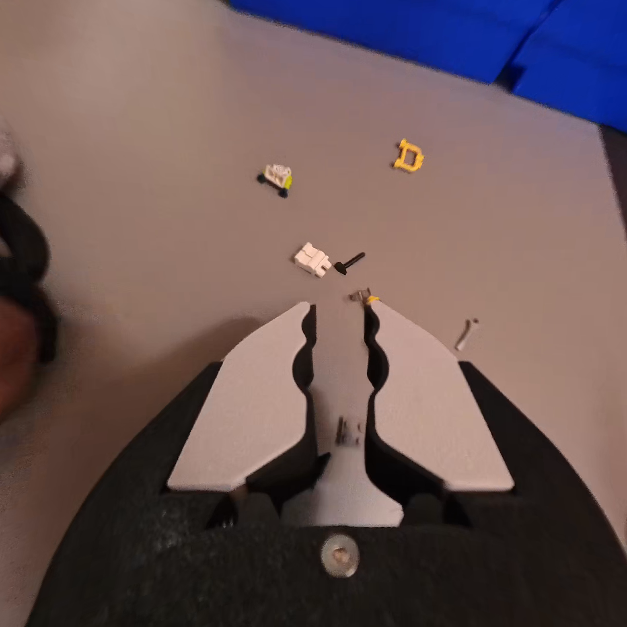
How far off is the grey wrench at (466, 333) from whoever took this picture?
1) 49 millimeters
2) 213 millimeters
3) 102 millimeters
2)
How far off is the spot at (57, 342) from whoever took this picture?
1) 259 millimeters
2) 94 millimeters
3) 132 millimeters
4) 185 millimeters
4)
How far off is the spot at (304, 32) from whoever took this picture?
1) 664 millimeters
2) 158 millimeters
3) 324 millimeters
3)
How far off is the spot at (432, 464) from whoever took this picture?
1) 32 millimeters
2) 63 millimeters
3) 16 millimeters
2)
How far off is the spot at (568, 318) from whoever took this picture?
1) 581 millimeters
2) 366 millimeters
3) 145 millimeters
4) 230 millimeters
4)
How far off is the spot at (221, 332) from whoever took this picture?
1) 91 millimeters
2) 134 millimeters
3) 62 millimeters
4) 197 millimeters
4)
